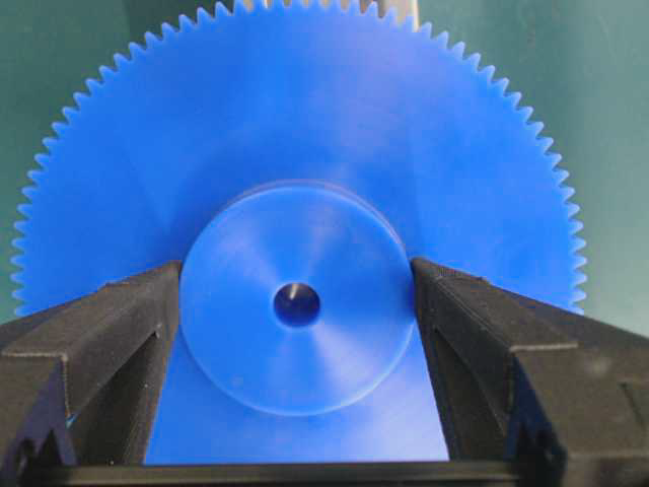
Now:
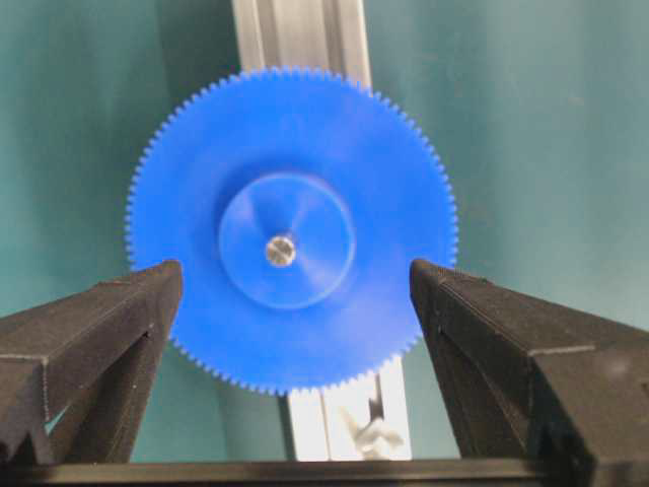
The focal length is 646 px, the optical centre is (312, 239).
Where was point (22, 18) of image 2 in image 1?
out of view
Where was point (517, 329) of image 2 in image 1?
on the gripper
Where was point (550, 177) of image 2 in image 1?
out of view
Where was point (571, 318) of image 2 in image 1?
on the gripper
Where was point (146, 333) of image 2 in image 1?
on the gripper
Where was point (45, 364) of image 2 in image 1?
on the gripper
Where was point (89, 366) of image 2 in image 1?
on the gripper
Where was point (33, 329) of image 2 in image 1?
on the gripper
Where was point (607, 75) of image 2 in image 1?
out of view
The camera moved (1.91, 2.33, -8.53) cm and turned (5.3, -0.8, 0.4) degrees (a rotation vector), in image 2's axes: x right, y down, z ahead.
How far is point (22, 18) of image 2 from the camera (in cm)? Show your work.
Match in image 1: out of view, so can't triangulate
Estimated depth: about 33.6 cm
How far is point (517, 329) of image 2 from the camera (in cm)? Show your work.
Match in image 1: it moves with the camera, so can't triangulate
Estimated depth: about 10.5 cm
